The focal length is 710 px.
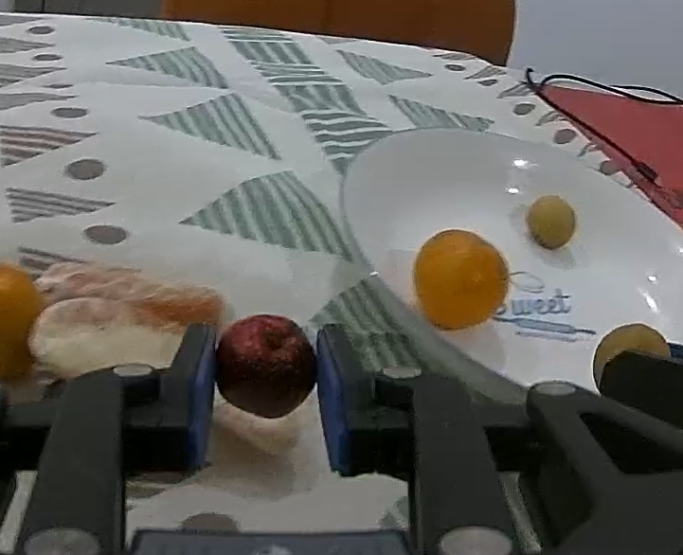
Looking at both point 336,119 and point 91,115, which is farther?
point 336,119

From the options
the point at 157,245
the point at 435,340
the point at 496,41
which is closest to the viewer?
the point at 435,340

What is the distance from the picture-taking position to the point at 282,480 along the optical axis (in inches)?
8.79

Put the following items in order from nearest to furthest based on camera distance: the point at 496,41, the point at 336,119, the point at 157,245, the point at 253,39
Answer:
the point at 157,245, the point at 336,119, the point at 253,39, the point at 496,41

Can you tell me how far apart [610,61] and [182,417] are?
116.6 centimetres

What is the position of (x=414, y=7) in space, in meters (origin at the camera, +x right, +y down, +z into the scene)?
(0.098, -0.343, 0.855)

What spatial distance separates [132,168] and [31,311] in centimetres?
13.4

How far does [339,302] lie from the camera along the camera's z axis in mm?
298

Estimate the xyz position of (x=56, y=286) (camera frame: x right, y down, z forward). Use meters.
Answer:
(-0.100, 0.005, 0.236)

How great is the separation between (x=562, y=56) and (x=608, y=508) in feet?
4.129

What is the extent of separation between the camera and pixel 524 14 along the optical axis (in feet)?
4.173

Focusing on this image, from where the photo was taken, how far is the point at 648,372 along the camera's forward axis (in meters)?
0.178

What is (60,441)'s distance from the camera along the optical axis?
0.262 ft

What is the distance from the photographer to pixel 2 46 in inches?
15.92

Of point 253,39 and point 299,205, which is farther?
point 253,39

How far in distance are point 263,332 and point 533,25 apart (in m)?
1.272

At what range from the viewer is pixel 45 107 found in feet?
1.115

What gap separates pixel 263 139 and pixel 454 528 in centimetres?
34.0

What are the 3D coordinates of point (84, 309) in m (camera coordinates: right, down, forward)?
(-0.081, 0.012, 0.214)

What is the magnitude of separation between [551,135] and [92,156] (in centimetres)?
32.0

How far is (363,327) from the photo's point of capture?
287 mm

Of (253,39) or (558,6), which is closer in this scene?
(253,39)

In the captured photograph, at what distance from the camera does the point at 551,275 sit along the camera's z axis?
357 millimetres
